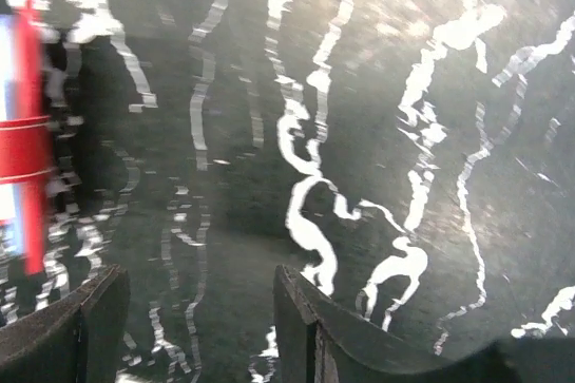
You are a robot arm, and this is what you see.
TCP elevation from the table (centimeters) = 8.0
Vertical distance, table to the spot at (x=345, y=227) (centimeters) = 0.0
